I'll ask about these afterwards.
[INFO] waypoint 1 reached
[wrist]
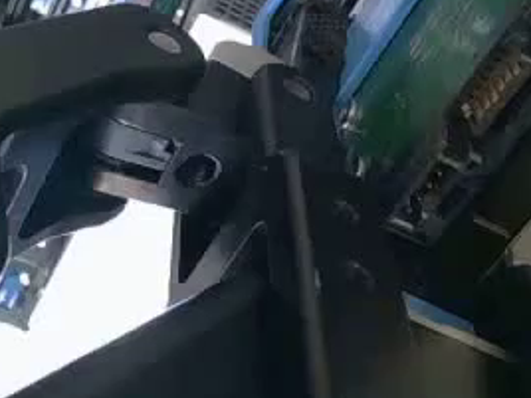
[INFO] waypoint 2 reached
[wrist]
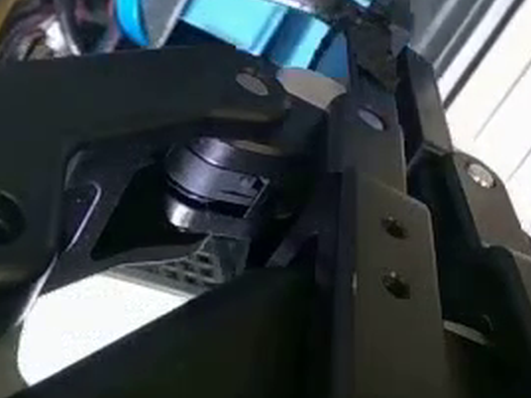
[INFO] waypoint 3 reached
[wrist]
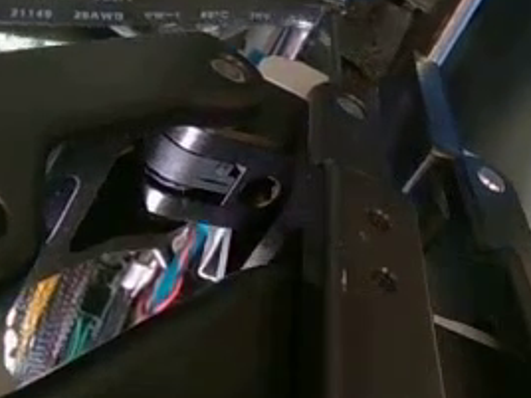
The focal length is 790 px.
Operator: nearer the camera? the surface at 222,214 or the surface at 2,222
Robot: the surface at 2,222
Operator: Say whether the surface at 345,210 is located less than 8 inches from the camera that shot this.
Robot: yes
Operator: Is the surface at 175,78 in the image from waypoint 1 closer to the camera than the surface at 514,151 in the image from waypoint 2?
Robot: yes
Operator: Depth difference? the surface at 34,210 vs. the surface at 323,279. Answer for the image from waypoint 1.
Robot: 0.9 inches
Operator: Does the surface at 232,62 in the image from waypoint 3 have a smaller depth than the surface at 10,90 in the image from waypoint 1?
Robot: no
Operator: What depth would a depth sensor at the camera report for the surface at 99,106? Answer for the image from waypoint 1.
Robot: 3.7 inches
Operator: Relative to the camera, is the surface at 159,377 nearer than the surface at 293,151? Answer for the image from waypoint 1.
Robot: yes
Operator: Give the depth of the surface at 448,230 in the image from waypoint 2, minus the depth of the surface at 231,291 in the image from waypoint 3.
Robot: 1.1 inches
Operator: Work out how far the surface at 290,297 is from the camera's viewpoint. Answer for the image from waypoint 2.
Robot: 3.4 inches
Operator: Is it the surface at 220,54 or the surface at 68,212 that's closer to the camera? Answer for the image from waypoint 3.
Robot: the surface at 68,212
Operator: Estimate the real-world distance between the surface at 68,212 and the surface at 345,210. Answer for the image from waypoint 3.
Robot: 1.3 inches
